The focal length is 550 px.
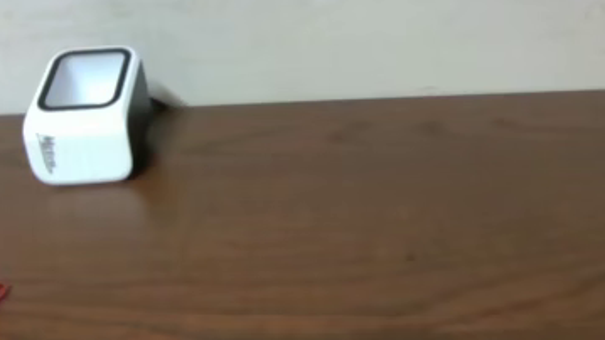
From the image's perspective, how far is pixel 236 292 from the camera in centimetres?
35.9

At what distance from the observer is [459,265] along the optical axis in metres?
0.361

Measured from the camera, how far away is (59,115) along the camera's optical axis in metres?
0.473

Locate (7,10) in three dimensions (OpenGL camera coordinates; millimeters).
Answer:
(-306, 166, -591)

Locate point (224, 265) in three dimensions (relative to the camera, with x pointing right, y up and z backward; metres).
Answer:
(-0.053, -0.066, -0.382)

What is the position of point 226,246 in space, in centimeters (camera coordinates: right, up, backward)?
(-5.4, -5.6, -40.2)

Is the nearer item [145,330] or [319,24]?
[145,330]

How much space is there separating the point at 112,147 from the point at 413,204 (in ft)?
0.843

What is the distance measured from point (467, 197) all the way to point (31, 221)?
352mm

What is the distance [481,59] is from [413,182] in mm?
210

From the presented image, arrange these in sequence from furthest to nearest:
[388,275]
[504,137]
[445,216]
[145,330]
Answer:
1. [504,137]
2. [445,216]
3. [388,275]
4. [145,330]

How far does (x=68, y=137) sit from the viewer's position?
470mm

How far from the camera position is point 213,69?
1.999ft

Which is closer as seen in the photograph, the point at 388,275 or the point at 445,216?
the point at 388,275

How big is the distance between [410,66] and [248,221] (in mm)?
276

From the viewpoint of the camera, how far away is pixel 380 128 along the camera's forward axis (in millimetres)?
549

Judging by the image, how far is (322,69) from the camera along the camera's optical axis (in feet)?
1.973

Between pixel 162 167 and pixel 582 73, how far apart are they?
0.454m

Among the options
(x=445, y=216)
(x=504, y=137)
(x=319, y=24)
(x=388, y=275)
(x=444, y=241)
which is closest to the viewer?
(x=388, y=275)

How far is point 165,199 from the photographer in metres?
0.464

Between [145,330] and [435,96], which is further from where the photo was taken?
[435,96]

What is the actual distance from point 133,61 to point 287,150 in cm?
16.4

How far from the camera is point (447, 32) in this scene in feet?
1.880
